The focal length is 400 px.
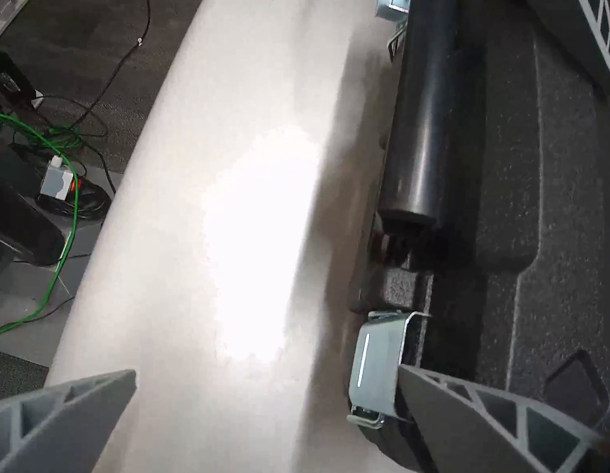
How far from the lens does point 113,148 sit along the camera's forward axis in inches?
43.75

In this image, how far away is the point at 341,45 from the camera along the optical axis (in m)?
0.272

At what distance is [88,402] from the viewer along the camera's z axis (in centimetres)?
8.1

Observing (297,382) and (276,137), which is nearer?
(297,382)

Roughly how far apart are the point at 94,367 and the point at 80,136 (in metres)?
1.143

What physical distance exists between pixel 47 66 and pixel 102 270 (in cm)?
134.7

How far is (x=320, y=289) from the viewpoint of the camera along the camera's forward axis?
0.214 m

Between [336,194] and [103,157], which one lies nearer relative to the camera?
[336,194]

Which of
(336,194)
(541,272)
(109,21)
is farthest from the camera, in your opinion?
(109,21)

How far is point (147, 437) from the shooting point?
17.3 centimetres

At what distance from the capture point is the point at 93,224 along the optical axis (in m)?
0.897

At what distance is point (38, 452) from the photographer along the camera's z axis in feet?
0.198

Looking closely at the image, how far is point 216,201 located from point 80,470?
0.162 meters

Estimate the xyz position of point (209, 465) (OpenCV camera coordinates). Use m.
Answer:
(-0.045, 0.111, 0.175)

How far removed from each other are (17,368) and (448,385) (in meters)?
1.124

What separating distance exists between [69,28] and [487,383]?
1.602m

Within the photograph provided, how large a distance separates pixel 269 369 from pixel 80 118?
1221 millimetres

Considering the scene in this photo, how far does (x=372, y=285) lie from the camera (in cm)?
14.3

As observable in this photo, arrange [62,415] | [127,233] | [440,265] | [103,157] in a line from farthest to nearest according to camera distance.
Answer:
[103,157], [127,233], [440,265], [62,415]

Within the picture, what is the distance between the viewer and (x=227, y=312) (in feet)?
0.658

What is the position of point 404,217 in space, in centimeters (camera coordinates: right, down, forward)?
(3.4, -0.7, 13.6)

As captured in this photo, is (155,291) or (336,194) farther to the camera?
(336,194)

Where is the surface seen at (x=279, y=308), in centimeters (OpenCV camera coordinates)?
(-1.3, 3.8, 20.7)
